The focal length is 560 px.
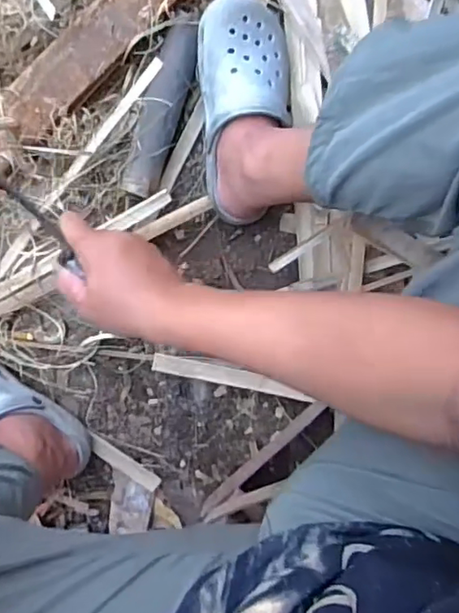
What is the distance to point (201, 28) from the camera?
25.66 inches

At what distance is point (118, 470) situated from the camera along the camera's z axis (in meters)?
0.806

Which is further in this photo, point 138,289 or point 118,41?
point 118,41

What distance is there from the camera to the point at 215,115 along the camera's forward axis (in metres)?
0.663

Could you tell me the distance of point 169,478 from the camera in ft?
2.680

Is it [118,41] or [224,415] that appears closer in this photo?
[118,41]

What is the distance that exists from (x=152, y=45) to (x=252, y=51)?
0.119 m

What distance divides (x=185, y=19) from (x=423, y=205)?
1.318 feet

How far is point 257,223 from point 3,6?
415 millimetres

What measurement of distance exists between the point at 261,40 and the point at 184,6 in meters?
0.120

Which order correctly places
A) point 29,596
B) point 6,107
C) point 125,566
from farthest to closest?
point 6,107, point 125,566, point 29,596

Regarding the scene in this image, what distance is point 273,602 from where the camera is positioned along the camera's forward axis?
1.010ft

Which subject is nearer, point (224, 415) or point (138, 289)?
point (138, 289)

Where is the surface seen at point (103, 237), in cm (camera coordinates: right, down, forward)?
(-10.8, -5.9, 46.5)

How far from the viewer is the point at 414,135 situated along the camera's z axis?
16.66 inches

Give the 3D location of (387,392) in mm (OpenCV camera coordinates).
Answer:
(90, 48, 342)

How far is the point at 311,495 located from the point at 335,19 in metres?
0.529

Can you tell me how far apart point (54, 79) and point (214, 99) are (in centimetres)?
19.5

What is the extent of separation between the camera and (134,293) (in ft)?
1.488

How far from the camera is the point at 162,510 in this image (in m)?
0.820

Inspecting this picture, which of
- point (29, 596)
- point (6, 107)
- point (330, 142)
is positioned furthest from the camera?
point (6, 107)

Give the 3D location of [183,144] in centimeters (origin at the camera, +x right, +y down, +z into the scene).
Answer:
(-6.3, -21.5, 72.2)

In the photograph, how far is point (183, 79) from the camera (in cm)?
67.5
